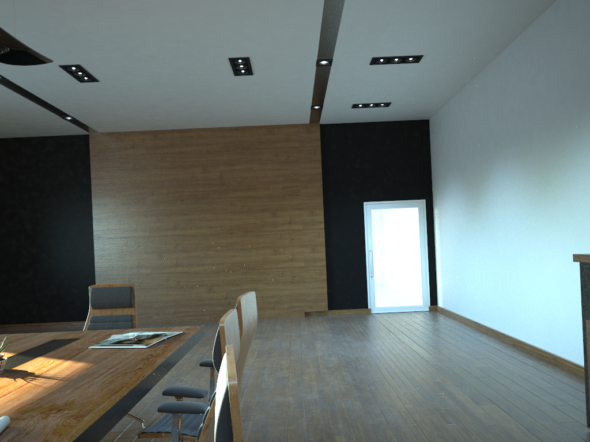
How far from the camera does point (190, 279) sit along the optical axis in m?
9.78

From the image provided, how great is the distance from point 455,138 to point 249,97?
3415 mm

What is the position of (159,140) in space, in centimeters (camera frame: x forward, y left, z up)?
(978, 260, 200)

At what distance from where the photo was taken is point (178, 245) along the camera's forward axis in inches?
385

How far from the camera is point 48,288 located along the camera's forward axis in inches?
389

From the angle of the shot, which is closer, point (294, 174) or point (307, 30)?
point (307, 30)

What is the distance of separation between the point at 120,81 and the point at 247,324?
5.35 m

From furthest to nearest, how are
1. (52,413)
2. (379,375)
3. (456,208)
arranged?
1. (456,208)
2. (379,375)
3. (52,413)

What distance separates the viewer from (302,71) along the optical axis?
6858 mm

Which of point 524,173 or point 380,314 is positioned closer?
point 524,173

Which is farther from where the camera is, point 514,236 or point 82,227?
point 82,227

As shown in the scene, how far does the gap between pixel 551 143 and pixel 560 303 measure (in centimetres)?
167

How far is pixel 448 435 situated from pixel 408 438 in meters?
0.28

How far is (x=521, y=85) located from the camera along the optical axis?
5952 millimetres

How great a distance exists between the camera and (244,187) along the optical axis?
9788mm

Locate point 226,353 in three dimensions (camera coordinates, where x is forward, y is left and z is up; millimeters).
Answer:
(1254, 169, -268)

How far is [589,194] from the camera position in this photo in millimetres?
4688

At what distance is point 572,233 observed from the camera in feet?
16.4

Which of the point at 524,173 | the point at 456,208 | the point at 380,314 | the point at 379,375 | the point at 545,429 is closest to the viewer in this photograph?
the point at 545,429

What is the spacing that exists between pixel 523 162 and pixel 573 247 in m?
1.41

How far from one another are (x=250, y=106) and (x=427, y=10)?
12.7ft

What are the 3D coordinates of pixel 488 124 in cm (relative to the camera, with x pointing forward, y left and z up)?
(696, -264, 165)

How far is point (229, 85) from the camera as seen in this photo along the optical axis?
24.0 feet
